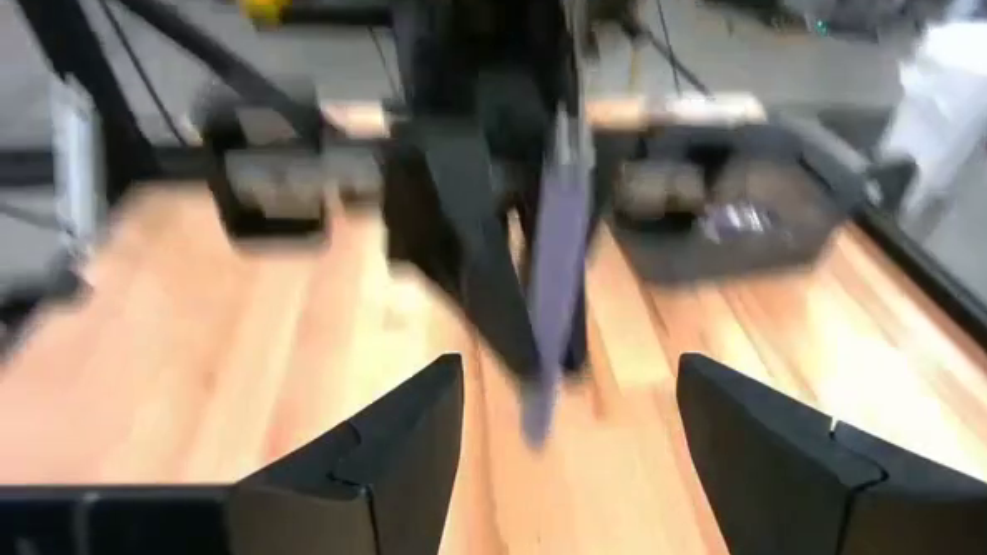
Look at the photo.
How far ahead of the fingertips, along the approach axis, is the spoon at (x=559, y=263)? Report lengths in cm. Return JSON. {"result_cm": 4.0}
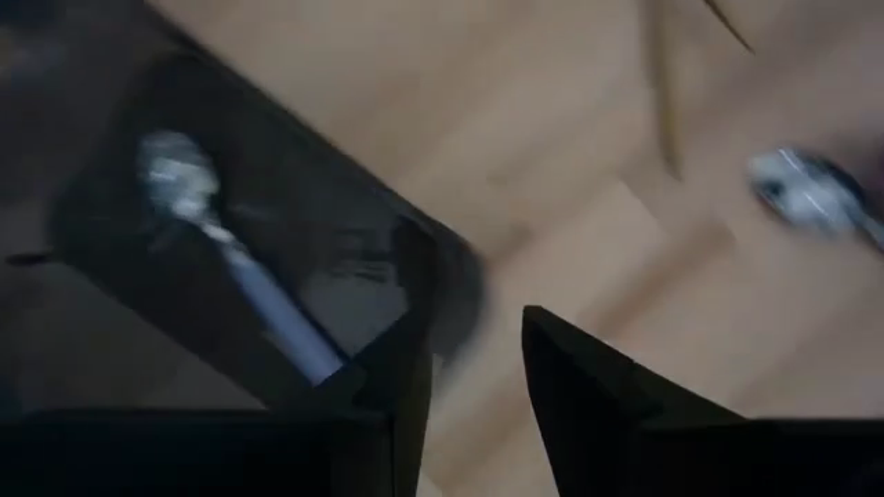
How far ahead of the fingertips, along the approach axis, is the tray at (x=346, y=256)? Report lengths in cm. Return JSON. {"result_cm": 10.8}
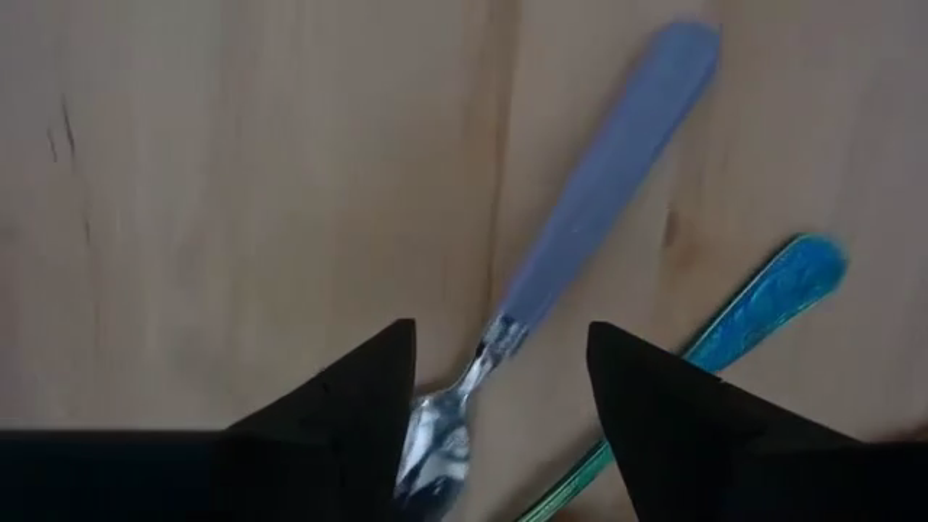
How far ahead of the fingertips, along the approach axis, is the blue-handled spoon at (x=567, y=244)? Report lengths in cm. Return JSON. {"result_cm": 2.5}
